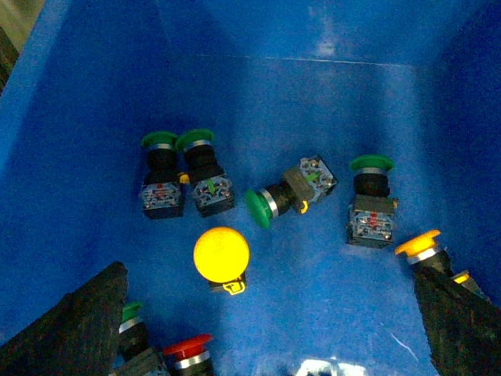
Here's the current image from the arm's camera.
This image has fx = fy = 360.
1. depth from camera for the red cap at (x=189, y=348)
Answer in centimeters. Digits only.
25.6
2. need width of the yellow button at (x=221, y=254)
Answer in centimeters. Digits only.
3.7
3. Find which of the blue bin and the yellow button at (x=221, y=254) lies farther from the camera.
blue bin
